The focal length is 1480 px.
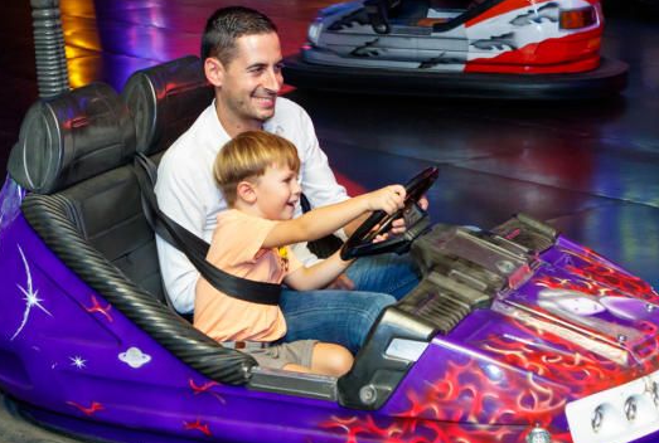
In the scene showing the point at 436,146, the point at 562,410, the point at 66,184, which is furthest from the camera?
the point at 436,146

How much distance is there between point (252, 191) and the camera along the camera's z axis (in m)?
3.30

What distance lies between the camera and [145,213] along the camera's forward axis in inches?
147

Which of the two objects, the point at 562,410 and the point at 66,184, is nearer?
the point at 562,410

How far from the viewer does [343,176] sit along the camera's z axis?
6.66 metres

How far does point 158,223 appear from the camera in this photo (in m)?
3.55

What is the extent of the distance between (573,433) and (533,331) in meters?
0.24

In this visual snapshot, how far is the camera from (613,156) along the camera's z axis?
23.3 ft

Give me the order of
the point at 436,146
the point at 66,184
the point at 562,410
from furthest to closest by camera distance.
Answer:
the point at 436,146
the point at 66,184
the point at 562,410

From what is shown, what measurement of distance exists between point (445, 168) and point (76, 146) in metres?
3.53

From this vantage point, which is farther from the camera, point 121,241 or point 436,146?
point 436,146

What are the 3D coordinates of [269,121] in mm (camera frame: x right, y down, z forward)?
(-158, -261, 3868)

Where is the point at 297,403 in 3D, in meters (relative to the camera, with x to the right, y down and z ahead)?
(-0.07, 0.39, 3.15)

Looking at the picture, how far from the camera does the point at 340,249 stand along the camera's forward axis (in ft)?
11.0

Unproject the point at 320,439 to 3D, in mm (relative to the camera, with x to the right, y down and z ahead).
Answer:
(-19, 462, 3133)

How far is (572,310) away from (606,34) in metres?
8.04

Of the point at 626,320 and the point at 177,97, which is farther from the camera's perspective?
the point at 177,97

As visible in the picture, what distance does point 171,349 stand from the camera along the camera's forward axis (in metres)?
3.24

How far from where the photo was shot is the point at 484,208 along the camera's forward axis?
612cm

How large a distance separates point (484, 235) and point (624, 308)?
424 mm

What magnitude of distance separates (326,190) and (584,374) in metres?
1.12

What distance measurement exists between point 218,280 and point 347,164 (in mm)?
3635

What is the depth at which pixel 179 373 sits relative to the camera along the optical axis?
327cm
